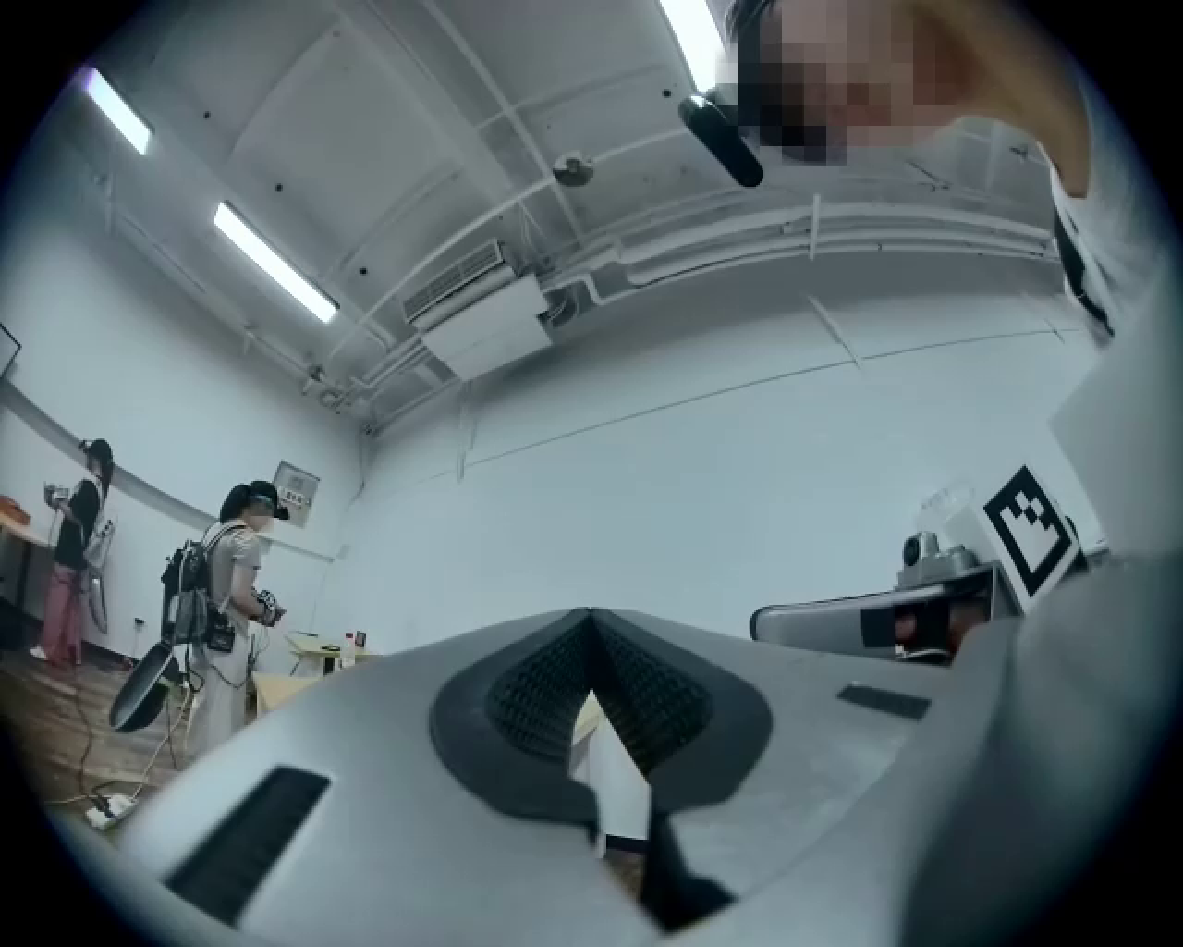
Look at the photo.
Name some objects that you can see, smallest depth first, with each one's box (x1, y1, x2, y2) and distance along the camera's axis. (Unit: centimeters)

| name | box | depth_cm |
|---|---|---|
| white air conditioner | [403, 240, 518, 333] | 143.6 |
| white air conditioner | [423, 276, 551, 381] | 184.6 |

